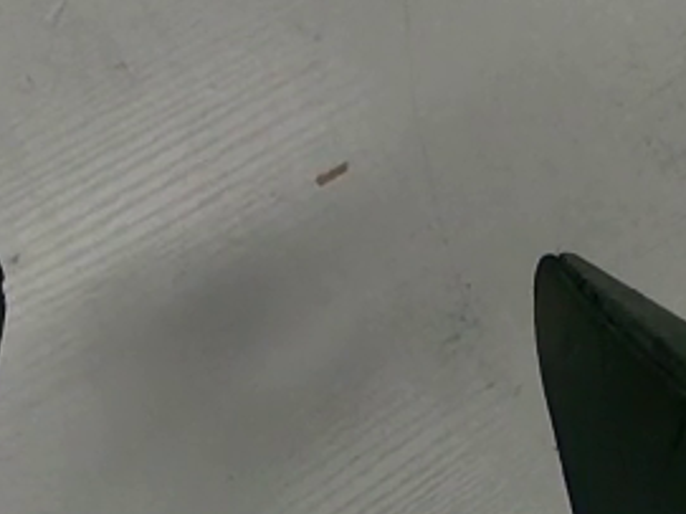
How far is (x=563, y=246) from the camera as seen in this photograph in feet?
0.988

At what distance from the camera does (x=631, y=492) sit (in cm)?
11.1

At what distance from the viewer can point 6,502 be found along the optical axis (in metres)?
0.281

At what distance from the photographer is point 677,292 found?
30.6 centimetres

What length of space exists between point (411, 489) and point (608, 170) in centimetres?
11.1

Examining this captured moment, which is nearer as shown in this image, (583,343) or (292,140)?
(583,343)

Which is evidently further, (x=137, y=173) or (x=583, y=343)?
(x=137, y=173)

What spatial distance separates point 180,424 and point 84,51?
0.110 m

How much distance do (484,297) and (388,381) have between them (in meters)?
0.037

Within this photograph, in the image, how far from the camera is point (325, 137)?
0.957ft

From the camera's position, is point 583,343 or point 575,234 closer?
point 583,343

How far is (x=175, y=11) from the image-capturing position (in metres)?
0.286

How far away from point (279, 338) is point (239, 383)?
0.057 feet

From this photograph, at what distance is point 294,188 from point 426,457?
0.284 feet

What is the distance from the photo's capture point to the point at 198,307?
0.287m

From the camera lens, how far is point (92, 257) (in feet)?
0.930

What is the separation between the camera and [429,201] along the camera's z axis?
0.971ft

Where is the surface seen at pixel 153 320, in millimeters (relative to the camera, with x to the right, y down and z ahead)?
(-54, 18, 286)

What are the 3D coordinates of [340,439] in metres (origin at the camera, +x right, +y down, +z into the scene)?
(-0.001, 0.052, 0.293)

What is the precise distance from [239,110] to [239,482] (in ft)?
0.349

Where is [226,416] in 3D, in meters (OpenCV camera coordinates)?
(-0.033, 0.045, 0.289)
